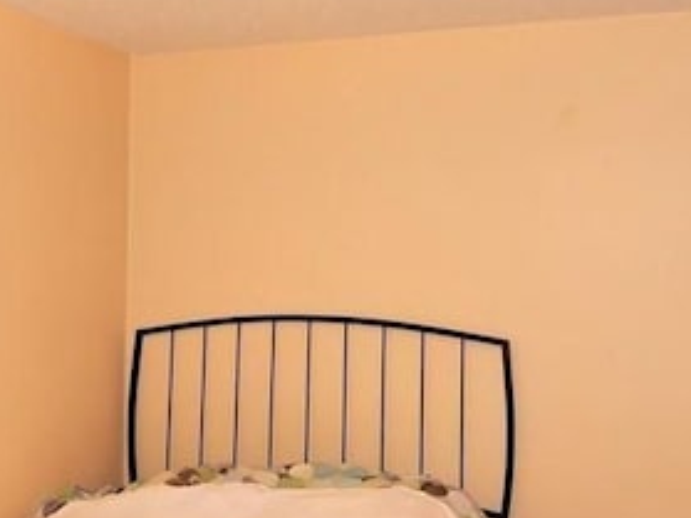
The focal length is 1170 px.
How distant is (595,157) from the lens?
14.3 ft

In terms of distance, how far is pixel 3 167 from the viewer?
409cm

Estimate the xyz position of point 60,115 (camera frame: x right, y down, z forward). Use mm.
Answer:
(-1089, -549, 4423)

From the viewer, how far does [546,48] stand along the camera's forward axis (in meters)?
4.40

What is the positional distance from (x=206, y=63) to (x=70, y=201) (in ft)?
2.77

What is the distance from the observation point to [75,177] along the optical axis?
179 inches

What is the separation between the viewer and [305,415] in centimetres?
469

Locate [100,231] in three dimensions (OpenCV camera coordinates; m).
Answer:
(-1.00, -0.11, 4.73)

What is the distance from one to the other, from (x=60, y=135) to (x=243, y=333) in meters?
1.09

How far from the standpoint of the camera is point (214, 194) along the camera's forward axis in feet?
15.9

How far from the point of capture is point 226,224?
4819 millimetres

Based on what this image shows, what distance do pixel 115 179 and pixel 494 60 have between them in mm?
1614

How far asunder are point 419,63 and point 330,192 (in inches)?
23.9

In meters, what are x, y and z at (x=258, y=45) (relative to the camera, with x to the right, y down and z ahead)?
(-0.35, -0.86, 4.75)

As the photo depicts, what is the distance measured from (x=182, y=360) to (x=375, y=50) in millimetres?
1492

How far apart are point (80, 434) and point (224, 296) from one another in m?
0.81

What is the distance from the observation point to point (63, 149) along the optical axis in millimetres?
4454

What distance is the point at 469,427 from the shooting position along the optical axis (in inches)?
176
